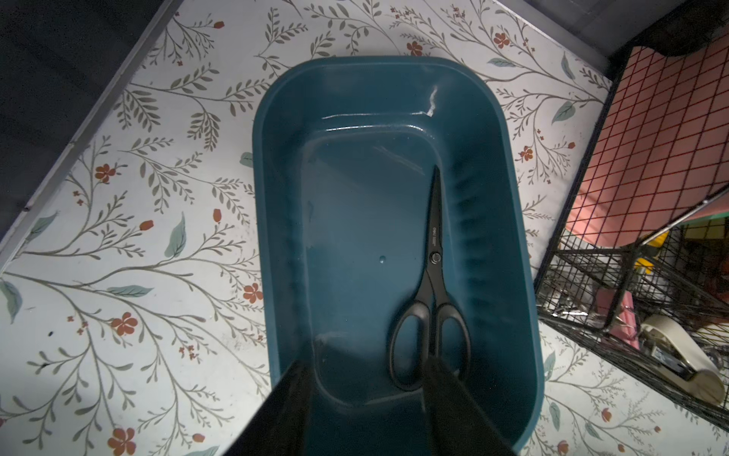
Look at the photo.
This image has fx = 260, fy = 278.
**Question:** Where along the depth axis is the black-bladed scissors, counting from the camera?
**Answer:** 8.6 inches.

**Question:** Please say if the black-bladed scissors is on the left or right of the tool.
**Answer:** Right.

